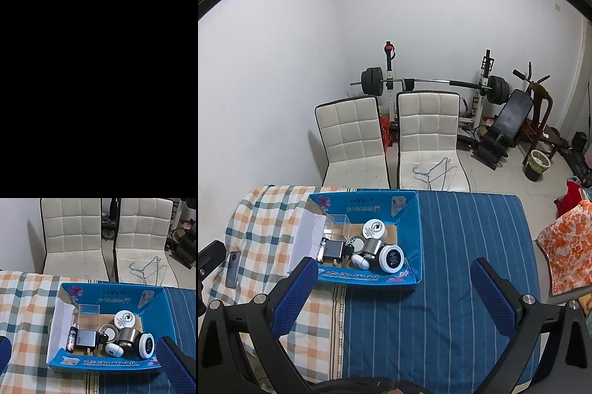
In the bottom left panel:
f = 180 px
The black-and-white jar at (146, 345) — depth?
~0.465 m
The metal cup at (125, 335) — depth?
~0.492 m
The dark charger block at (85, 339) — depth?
~0.509 m
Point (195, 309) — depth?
~0.630 m
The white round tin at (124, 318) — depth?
~0.547 m
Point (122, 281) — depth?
~1.071 m
